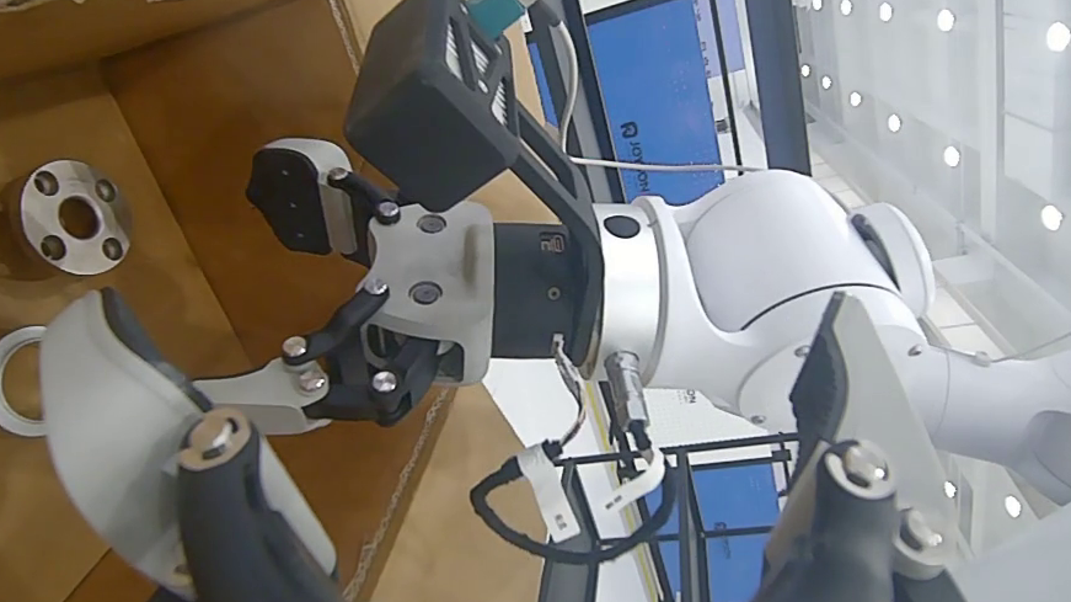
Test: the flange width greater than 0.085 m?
No.
